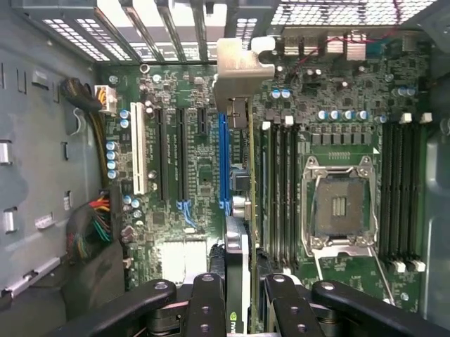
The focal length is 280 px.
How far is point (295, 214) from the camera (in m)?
0.28
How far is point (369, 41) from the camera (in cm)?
25.6
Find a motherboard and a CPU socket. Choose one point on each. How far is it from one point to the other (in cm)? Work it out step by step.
Motherboard: pixel (339, 129), depth ≈ 27.4 cm
CPU socket: pixel (339, 224), depth ≈ 28.1 cm
Difference across the image ≈ 9.6 cm
Depth difference = 28.1 - 27.4 = 0.7 cm
Straight-line distance = √(difference across the image² + depth difference²) = √(9.6² + 0.7²) = 9.6 cm
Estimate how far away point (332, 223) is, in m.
0.28
